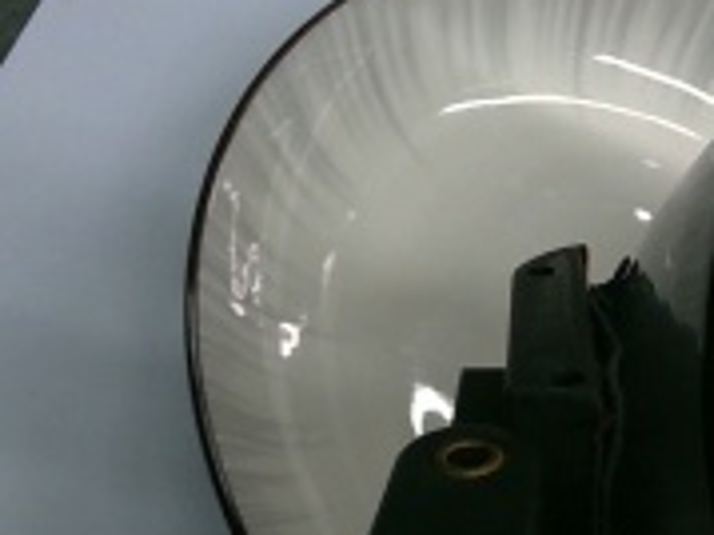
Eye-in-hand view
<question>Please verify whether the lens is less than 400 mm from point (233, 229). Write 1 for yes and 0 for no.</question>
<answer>1</answer>
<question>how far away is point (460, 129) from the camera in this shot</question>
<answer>183 mm</answer>
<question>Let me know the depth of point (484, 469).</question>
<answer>70 mm</answer>
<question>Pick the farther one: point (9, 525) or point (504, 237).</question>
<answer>Point (504, 237)</answer>
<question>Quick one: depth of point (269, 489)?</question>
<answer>130 mm</answer>
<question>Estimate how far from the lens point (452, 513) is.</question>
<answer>65 mm</answer>
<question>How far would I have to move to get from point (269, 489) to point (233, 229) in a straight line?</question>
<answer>41 mm</answer>
